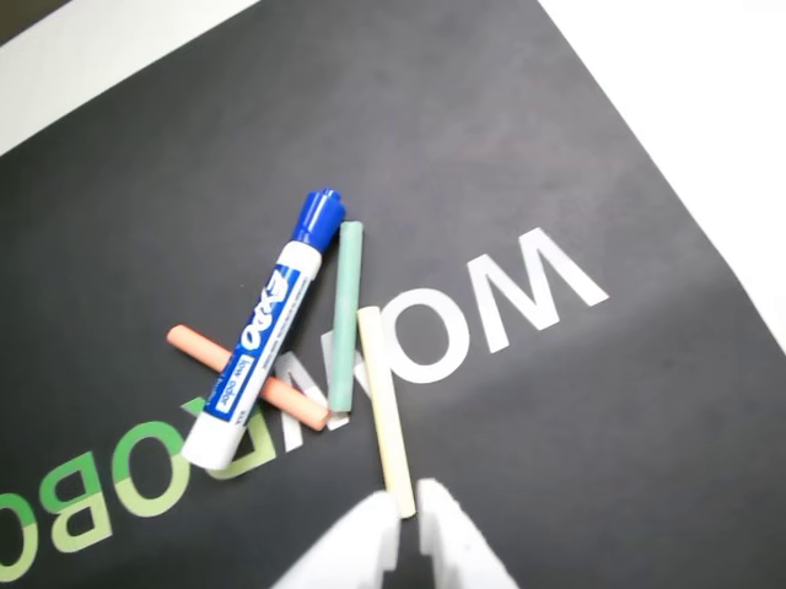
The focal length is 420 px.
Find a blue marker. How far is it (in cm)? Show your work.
Pixel: (264, 329)
Endpoints: (199, 467), (327, 189)
Apparent size = sqrt((327 - 199)**2 + (467 - 189)**2) = 306 px
Physical size ~ 11.9 cm
Distance = focal length * physical size / apparent size = 420 * 11.9 / 306 = 16.3 cm
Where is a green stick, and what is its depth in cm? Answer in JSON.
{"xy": [346, 313], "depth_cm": 17.7}
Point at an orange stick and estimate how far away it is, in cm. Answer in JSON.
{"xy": [194, 347], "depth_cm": 18.7}
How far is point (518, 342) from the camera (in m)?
0.172
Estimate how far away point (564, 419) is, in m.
0.165
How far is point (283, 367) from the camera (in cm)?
18.7
